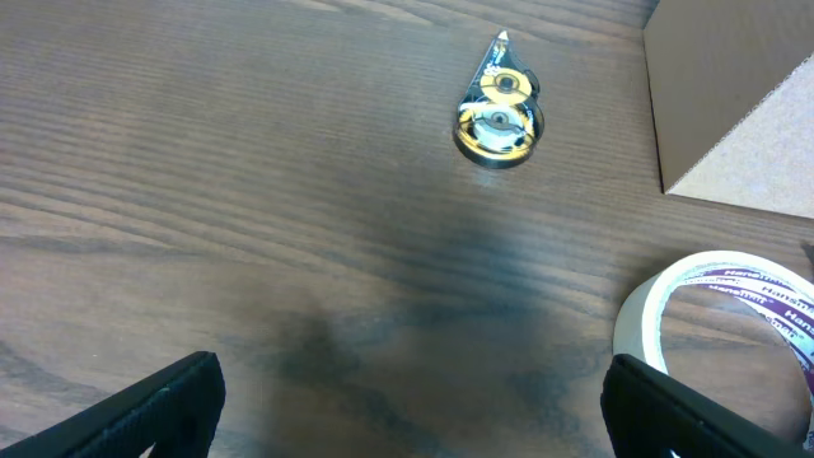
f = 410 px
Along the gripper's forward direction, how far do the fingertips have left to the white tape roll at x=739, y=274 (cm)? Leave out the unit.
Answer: 7.8
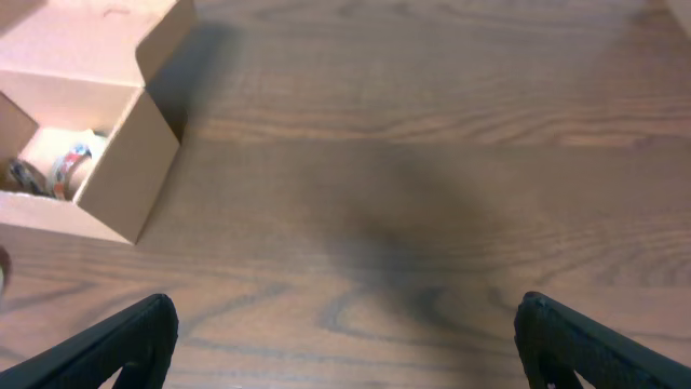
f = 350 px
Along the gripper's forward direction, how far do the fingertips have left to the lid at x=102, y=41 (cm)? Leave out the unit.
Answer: 33.8
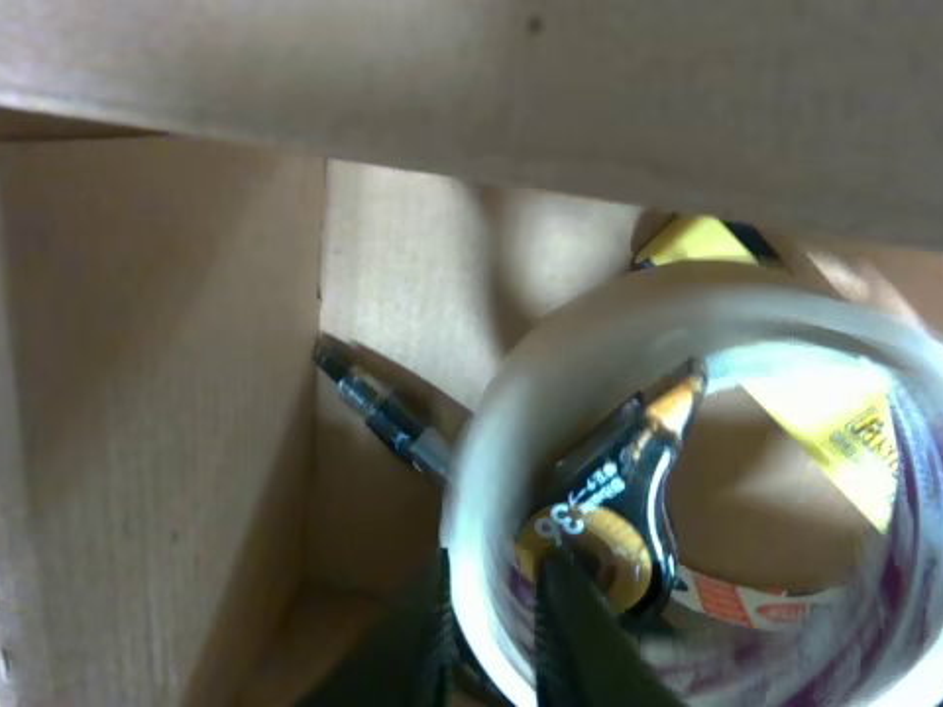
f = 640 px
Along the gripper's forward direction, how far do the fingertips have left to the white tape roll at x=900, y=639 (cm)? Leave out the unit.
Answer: 2.6
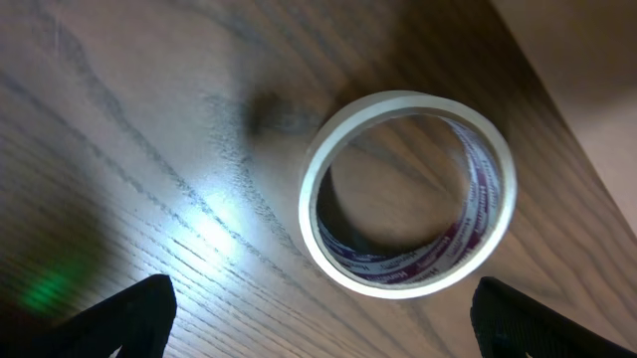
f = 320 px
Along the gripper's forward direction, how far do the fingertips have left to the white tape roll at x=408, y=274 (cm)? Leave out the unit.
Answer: 4.5
